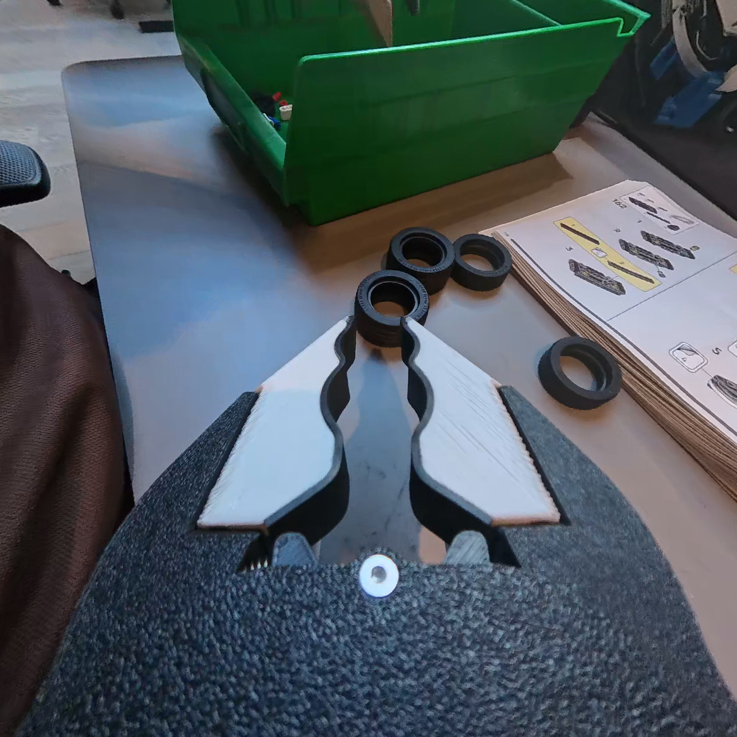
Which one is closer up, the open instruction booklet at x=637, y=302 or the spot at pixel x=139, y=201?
the open instruction booklet at x=637, y=302
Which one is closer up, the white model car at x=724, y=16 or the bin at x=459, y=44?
the bin
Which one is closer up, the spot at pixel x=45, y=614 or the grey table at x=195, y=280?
the spot at pixel x=45, y=614
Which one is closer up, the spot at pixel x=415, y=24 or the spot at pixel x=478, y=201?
the spot at pixel x=478, y=201
